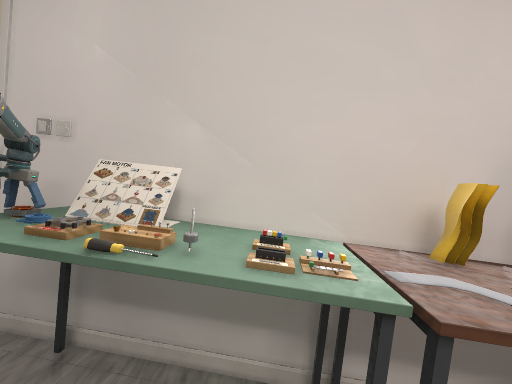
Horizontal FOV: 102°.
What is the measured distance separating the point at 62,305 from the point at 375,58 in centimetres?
201.1

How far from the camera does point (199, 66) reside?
42.25 inches

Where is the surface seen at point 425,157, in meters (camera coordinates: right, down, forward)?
(0.803, -0.163, 0.991)

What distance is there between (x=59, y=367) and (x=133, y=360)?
0.329 m

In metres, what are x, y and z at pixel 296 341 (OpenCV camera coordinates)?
(0.207, 0.765, 1.071)

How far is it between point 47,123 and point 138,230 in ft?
3.338

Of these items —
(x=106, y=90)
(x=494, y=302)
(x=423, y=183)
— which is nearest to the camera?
(x=494, y=302)

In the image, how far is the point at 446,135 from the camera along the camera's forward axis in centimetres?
98.0

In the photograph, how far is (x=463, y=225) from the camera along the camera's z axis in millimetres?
814

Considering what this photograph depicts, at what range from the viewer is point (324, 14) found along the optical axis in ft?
3.319

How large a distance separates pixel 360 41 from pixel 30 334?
7.736 feet

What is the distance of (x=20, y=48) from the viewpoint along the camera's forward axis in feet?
3.801

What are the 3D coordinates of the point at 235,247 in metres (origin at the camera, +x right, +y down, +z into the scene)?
(-0.073, 0.197, 0.744)

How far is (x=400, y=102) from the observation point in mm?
993

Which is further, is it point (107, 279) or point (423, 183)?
point (107, 279)

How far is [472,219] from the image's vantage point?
2.659 feet

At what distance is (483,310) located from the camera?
489 millimetres

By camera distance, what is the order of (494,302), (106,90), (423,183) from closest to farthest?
(494,302) < (423,183) < (106,90)

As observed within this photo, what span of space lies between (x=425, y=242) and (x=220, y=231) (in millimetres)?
976

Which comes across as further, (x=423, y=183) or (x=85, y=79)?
(x=85, y=79)

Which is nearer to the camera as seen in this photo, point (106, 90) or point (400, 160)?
point (400, 160)

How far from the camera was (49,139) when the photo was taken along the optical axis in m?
1.159

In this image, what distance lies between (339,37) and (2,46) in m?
1.806
